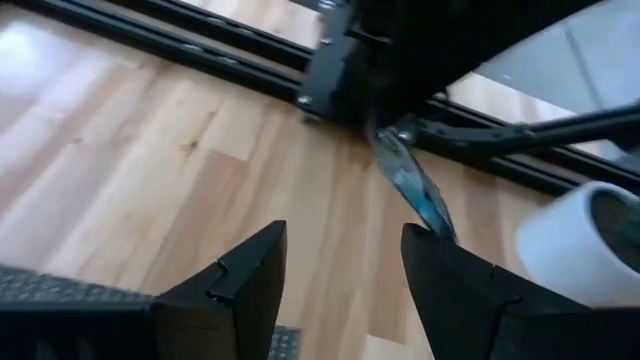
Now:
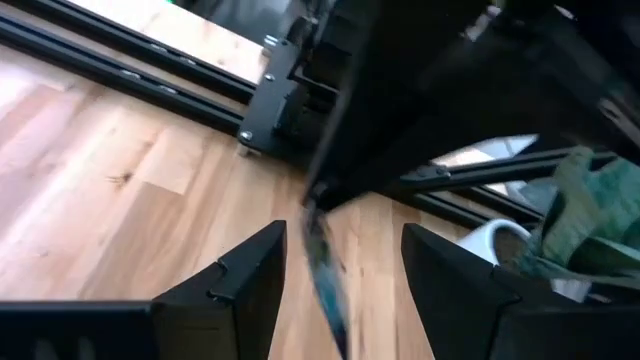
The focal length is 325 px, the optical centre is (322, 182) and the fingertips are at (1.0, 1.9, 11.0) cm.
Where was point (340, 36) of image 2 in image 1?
out of view
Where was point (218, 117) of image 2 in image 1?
[276, 84]
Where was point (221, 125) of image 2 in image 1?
[280, 93]
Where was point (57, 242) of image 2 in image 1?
[137, 206]
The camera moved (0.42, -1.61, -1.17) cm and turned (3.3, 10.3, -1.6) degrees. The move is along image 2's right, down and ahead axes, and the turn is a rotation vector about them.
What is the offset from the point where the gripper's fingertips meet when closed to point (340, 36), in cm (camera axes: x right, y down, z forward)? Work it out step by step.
Match in image 1: out of view, so can't triangulate
Estimated depth ≈ 25.1 cm
Right of the camera = (x − centre x) × depth / focal length = (340 − 322) × 25.1 / 325 = 1.4 cm
Down from the camera = (y − centre y) × depth / focal length = (36 − 182) × 25.1 / 325 = -11.3 cm
Offset = (right, down, depth) − fingertips = (1.4, -11.3, 25.1) − (1.0, 1.9, 11.0) = (0.4, -13.2, 14.1) cm
Would closing now pinch that exact spot? no
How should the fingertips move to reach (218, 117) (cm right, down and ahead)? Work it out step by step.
Match in image 1: (276, 84)
Lens distortion: small
Corrected for the turn = (276, 84) rotated by (-3.3, -10.3, 1.6) degrees = (218, 98)
Parallax in y = 98 − 117 = -19 px
Pixels from centre = 98 − 182 = -84 px
Depth = (focal length × move down − pixels from centre × move ahead) / parallax = (325 × (-1.61) − (-84) × (-1.17)) / (-19) = (-523.25 − 98.28) / (-19) = -621.53 / (-19) = 32.7 cm
Right of the camera = (x − centre x) × depth / focal length = (218 − 322) × 32.7 / 325 = -10.5 cm
Down from the camera = (y − centre y) × depth / focal length = (117 − 182) × 32.7 / 325 = -6.5 cm
Offset = (right, down, depth) − fingertips = (-10.5, -6.5, 32.7) − (1.0, 1.9, 11.0) = (-11.5, -8.4, 21.7) cm
Would closing now pinch that exact spot? no
